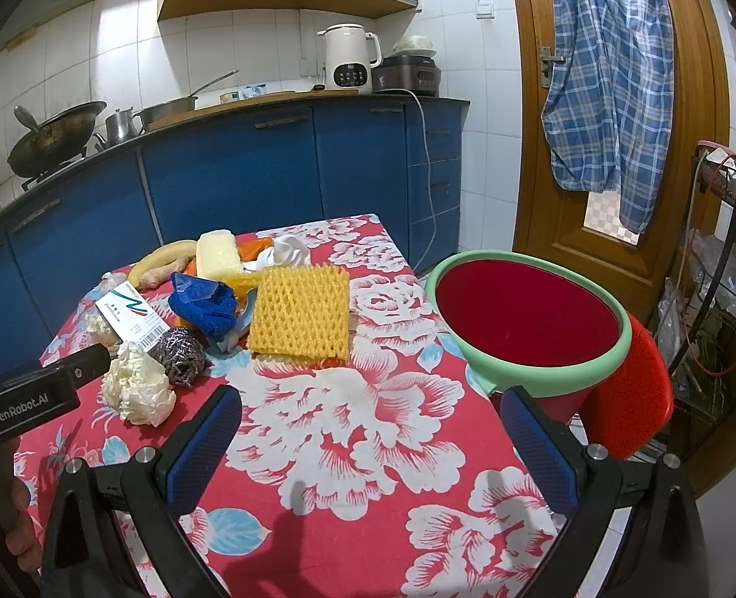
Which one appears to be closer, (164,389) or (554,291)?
(164,389)

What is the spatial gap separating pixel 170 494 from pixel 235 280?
0.256 meters

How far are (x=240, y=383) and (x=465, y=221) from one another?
140.5 centimetres

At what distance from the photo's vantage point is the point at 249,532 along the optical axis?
0.410ft

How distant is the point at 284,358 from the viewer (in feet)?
0.804

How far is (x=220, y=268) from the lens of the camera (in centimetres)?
31.6

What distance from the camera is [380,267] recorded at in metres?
0.363

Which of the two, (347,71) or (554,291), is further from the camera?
(347,71)

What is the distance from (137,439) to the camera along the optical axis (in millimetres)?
171

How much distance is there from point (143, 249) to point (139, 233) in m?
0.040

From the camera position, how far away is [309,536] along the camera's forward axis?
0.412 ft

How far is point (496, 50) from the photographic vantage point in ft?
2.848

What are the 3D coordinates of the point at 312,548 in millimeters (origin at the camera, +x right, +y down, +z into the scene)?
(-30, 130, 120)

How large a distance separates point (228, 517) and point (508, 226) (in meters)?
1.419

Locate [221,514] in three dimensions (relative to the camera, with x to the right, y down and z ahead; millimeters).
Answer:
(-87, 126, 132)

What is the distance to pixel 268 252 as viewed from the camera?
0.328 meters

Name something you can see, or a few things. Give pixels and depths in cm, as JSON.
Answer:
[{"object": "red bin", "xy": [525, 317], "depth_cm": 42.8}]

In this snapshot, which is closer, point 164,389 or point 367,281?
point 164,389
